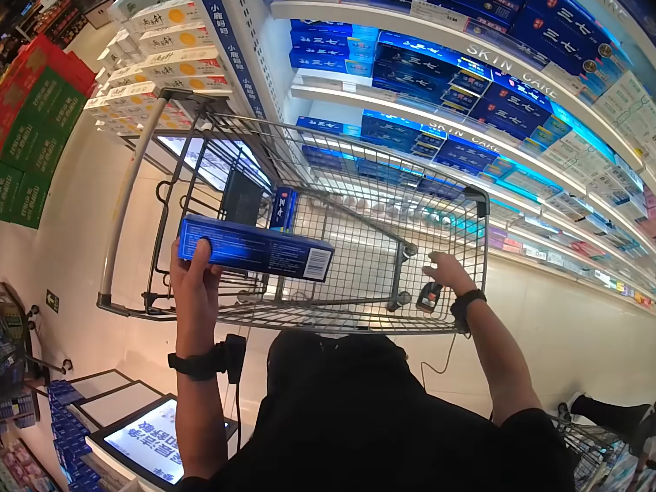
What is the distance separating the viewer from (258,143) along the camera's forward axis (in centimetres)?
71.0

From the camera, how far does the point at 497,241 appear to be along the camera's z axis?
1196 mm

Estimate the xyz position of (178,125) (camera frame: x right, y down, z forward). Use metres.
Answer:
(-0.447, -0.369, 0.662)

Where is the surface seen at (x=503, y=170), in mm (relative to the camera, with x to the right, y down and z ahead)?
(524, -228, 653)

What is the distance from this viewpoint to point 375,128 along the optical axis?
2.201 feet

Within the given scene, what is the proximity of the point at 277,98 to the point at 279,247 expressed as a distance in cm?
42.2

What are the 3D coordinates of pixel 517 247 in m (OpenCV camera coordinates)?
(0.993, 0.000, 1.154)

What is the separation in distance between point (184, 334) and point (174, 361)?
0.049 m

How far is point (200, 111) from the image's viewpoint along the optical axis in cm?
50.2

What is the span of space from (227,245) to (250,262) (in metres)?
0.036

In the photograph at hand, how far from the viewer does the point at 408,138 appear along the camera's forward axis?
66.7cm

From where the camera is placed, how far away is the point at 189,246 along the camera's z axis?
0.976 feet

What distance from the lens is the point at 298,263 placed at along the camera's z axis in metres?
0.345

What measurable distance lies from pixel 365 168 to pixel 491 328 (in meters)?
0.723

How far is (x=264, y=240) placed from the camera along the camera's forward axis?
1.073ft

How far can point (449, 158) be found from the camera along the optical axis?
71.2 cm

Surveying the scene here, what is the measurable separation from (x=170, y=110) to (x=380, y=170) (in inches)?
28.02
